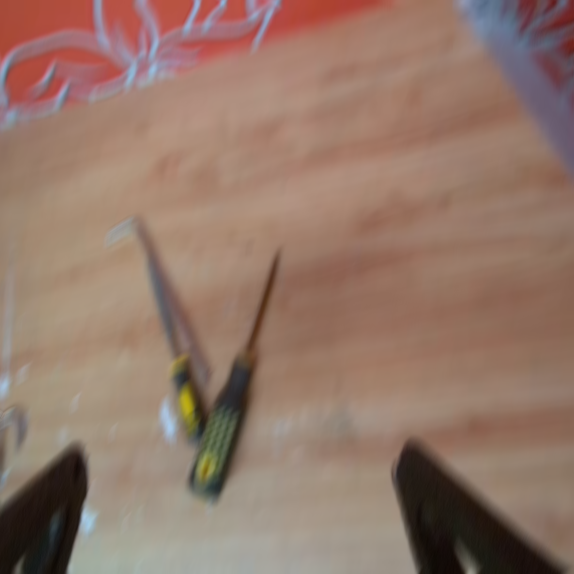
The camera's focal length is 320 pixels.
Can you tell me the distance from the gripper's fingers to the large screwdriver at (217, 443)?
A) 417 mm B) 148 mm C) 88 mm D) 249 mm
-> B) 148 mm
